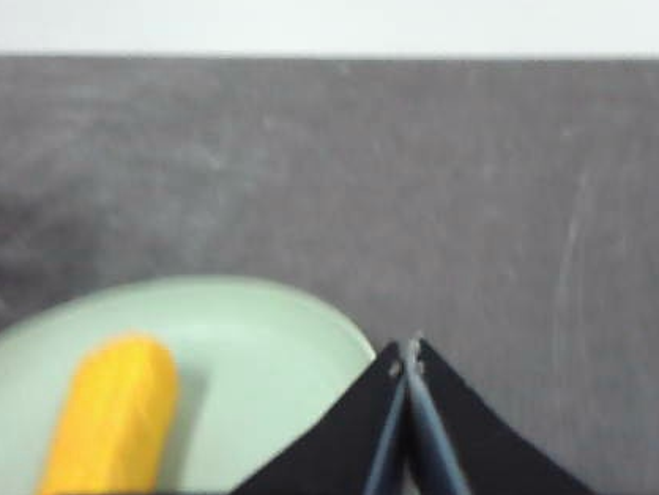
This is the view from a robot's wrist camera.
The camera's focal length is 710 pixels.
Say how far pixel (341, 295) is from the corn at pixel (117, 415). Report lengths in cm. A rough figure will do. Write numbers in words.
sixteen centimetres
Need depth of pixel (341, 295) from the camera. Report lengths in cm. A rough figure will do. Write numbers in words.
forty-one centimetres
How far off is the corn at pixel (117, 415) from whoever took this picture? Report lengths in cm. A rough figure will do. Write numbers in words.
twenty-nine centimetres
